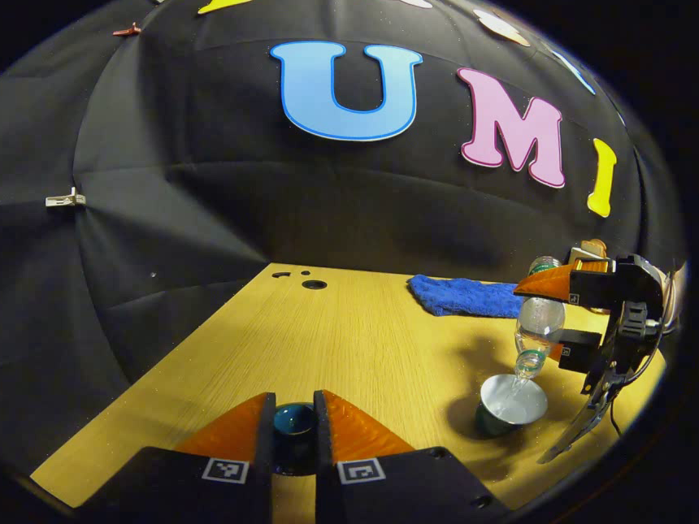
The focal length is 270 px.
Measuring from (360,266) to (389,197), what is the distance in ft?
0.68

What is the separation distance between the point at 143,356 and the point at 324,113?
31.60 inches

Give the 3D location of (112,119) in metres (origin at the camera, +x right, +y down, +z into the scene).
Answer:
(-0.516, -0.413, 0.314)

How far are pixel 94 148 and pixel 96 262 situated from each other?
0.32 metres

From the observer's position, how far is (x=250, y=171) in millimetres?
520

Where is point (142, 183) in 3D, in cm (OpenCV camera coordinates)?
(-47.5, -23.0, 44.1)

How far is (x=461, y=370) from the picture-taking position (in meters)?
0.29

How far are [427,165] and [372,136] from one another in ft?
0.45

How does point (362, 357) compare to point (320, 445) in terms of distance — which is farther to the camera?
point (362, 357)

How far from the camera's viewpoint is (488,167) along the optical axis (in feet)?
1.67

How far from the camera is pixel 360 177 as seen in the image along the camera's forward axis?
53.6 centimetres

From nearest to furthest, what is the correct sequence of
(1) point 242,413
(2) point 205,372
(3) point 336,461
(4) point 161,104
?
(3) point 336,461 → (1) point 242,413 → (2) point 205,372 → (4) point 161,104

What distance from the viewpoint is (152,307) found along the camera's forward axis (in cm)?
50.1

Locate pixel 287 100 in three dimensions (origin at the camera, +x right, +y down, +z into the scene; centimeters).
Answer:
(-10.5, -39.4, 43.7)

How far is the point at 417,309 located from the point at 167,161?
27.16 inches

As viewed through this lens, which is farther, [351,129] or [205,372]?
[351,129]

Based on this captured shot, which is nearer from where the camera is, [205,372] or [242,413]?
[242,413]

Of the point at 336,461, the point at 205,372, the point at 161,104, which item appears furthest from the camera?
the point at 161,104

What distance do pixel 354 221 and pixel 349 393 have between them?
0.43 metres

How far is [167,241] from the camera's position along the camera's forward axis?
0.51 meters

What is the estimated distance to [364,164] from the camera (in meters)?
0.52

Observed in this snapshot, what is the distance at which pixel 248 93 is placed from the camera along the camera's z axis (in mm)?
423

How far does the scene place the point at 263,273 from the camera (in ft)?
2.02
